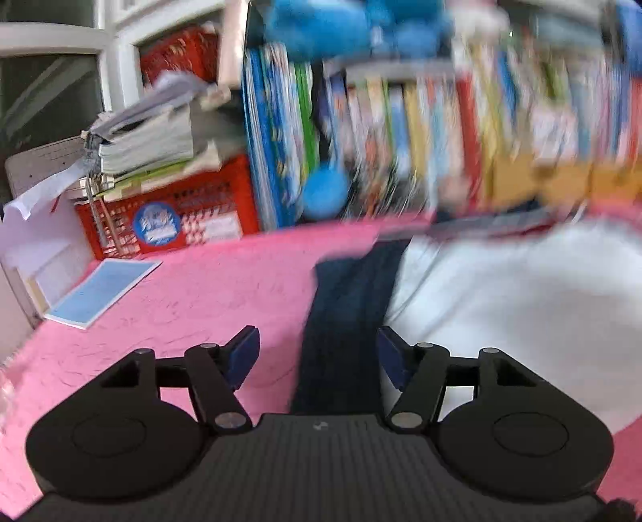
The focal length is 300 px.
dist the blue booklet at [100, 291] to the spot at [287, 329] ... 33.7 cm
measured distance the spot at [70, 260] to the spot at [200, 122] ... 35.9 cm
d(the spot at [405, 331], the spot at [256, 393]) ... 11.2 cm
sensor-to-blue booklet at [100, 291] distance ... 37.5 cm
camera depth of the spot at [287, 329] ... 25.4 cm
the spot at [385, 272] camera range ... 25.0 cm
